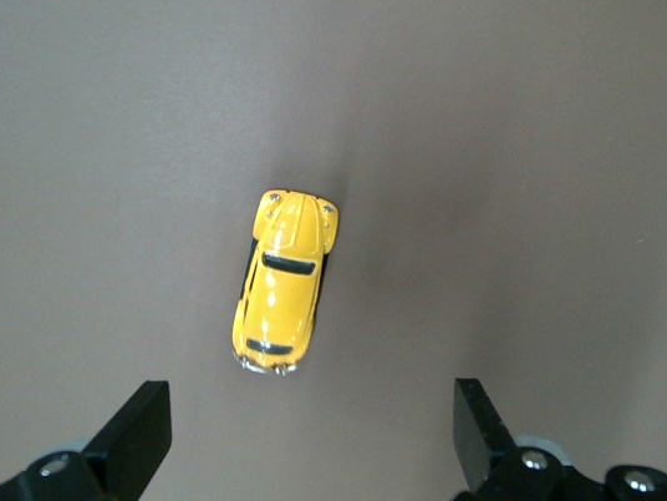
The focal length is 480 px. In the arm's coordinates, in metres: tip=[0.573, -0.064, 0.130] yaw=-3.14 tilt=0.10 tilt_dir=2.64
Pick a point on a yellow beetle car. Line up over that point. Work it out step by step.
Yellow beetle car: pixel (266, 313)
Spot straight below the gripper: (308, 301)
Gap right in the image ≈ -0.022 m
Gap up in the image ≈ -0.004 m
Image right, in the arm's axes = (cos(yaw), sin(yaw)) = (cos(-3.14), sin(-3.14)) = (-1.000, -0.002)
Image up, in the arm's axes = (-sin(yaw), cos(yaw)) = (0.002, -1.000)
Move = gap right × image right + gap up × image up = -0.022 × (-1.000, -0.002) + (-0.004) × (0.002, -1.000) = (0.022, 0.004) m
Target = tip + move = (0.573, -0.064) + (0.022, 0.004) = (0.595, -0.060) m
Length of the move = √(0.022² + 0.004²) = 0.022 m
Lined up before the move (within 0.02 m)? 0.022 ≥ 0.02, so no
